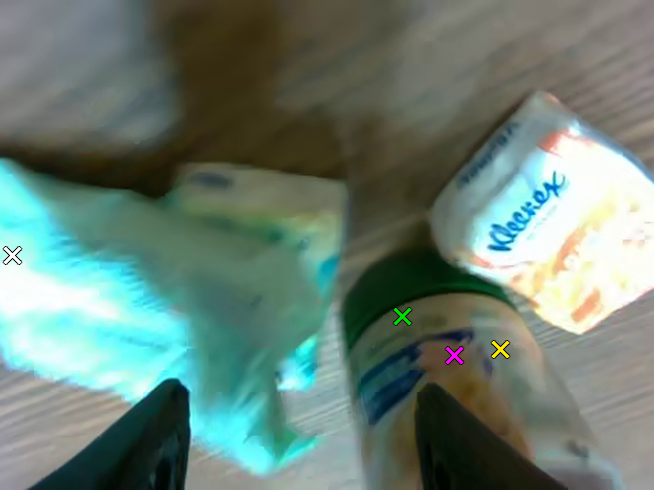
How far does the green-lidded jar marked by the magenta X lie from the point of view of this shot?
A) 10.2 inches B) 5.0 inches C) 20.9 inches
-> B
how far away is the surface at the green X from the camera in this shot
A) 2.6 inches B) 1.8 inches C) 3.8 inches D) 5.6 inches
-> D
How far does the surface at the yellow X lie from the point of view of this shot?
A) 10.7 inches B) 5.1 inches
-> B
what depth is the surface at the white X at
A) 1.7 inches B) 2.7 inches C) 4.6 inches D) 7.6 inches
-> C
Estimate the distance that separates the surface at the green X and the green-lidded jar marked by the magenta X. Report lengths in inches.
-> 0.9 inches
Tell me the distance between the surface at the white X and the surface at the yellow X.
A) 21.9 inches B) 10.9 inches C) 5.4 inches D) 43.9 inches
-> C
